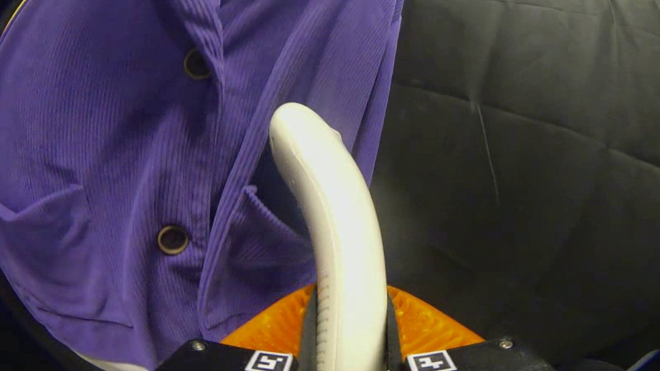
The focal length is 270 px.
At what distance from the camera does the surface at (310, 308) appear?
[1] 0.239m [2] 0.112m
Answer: 2
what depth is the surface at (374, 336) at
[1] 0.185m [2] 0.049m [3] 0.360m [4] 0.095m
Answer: 4
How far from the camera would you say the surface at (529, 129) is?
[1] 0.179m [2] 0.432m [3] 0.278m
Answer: 2
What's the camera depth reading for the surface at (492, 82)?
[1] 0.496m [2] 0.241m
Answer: 1
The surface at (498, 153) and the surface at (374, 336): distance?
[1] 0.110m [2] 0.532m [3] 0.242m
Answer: 2
